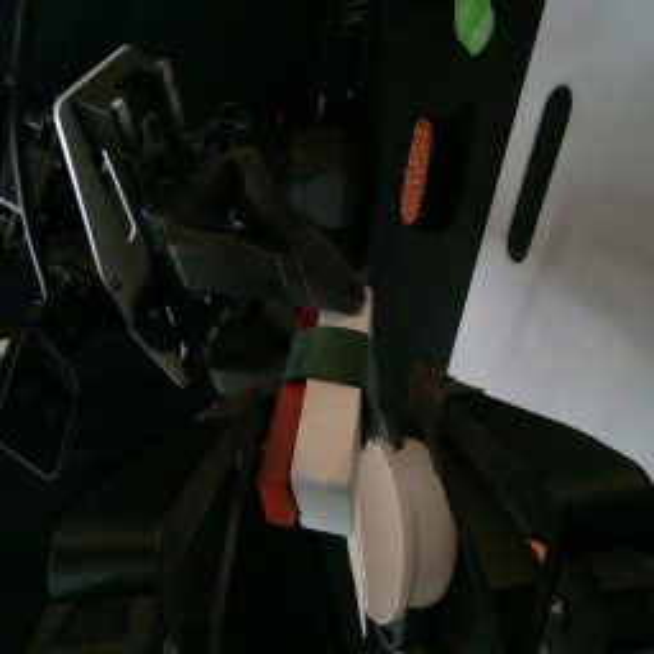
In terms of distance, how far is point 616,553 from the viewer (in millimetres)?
72

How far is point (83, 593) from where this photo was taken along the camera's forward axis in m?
0.069

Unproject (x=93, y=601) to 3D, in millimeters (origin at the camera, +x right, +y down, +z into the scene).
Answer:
(-41, 35, 69)

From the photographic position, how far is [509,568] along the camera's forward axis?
10.3 centimetres

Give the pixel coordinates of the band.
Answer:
[328,358]

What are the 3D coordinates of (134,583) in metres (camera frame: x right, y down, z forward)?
(-0.034, 0.033, 0.069)

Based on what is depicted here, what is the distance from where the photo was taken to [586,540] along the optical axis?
2.80 inches

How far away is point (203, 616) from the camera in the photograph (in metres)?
0.098

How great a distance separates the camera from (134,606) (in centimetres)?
6.9

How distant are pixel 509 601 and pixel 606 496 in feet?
0.130

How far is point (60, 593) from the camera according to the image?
0.068 metres

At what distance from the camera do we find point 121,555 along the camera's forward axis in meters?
0.069
